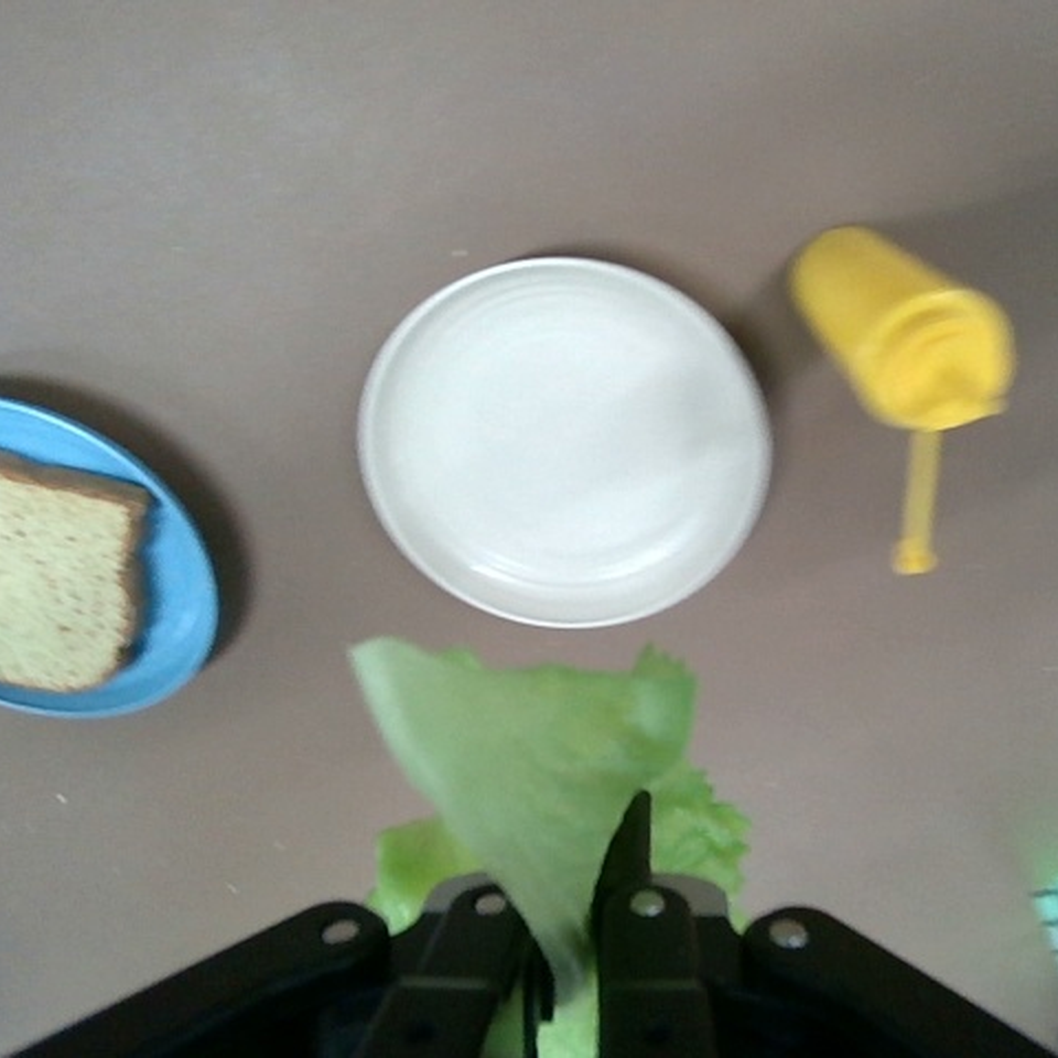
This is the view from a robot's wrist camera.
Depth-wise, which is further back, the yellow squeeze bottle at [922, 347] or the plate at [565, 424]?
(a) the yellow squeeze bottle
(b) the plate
b
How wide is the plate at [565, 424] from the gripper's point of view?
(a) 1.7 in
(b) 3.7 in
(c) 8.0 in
c
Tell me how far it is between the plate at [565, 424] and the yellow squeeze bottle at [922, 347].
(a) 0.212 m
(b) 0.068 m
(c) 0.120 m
a
